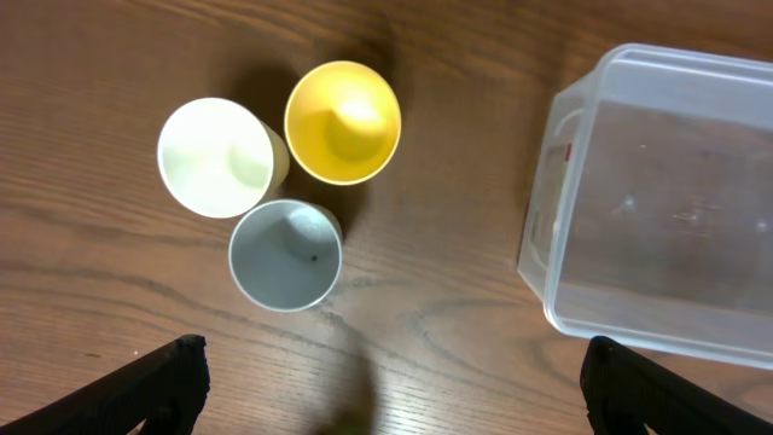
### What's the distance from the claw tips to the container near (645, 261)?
About 33.8 cm straight-line.

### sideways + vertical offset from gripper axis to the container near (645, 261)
You'd move 22.7 cm right and 11.4 cm down.

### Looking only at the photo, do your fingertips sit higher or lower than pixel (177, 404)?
In the photo, the fingertips appear higher than pixel (177, 404).

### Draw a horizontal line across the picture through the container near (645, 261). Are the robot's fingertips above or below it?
The robot's fingertips appear below the container near (645, 261) in the picture.

